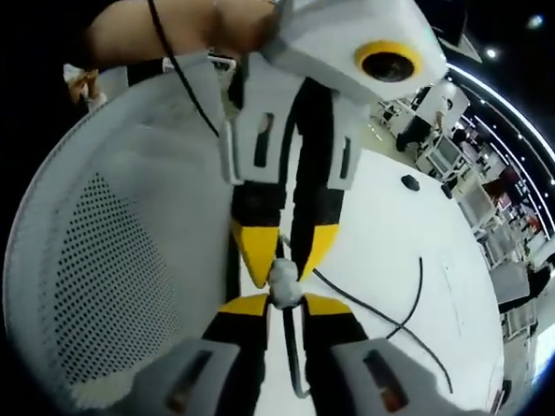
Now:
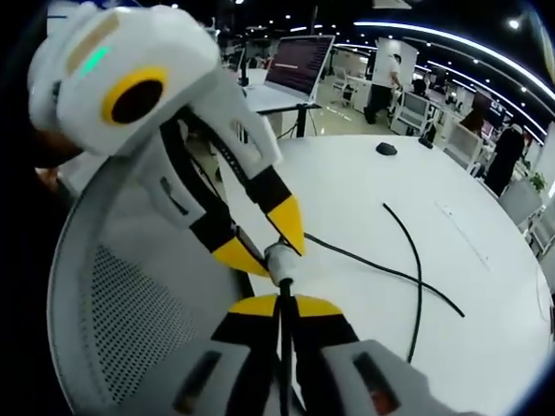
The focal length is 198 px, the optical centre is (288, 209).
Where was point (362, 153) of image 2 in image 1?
[386, 178]
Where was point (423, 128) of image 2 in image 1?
[446, 176]
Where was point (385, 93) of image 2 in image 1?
[424, 129]
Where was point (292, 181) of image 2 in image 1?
hidden
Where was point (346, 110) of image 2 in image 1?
[380, 129]
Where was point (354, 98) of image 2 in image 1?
[393, 121]
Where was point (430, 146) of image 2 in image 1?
[449, 196]
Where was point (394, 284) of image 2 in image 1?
[376, 317]
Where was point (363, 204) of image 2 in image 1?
[374, 228]
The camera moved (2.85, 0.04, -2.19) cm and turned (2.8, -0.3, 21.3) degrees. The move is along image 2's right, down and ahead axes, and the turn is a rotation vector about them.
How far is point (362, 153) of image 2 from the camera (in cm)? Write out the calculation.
Same point in image 1: (386, 178)
Lens distortion: too large to triangulate
Estimated depth ≈ 64.4 cm
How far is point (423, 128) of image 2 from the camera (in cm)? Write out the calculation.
Same point in image 1: (446, 176)
Lens distortion: too large to triangulate
Estimated depth ≈ 215.2 cm
